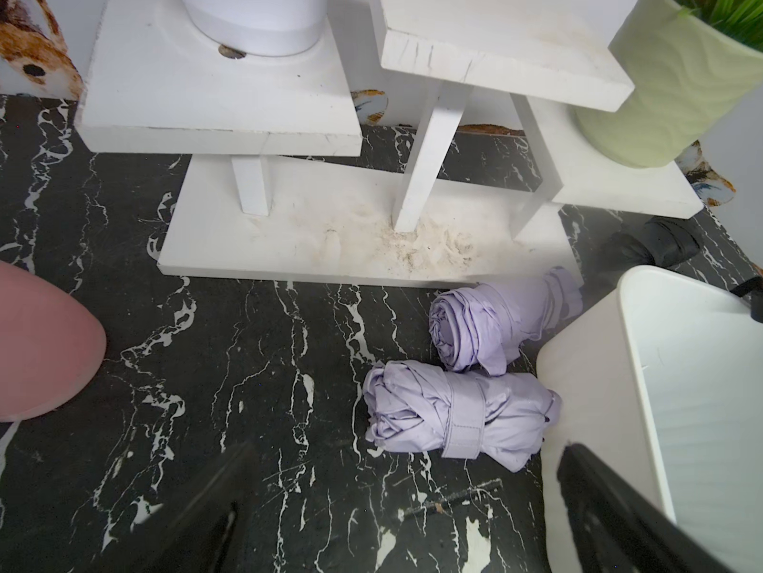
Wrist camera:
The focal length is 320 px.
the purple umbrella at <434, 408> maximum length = 15.0cm
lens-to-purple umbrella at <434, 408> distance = 24.3cm
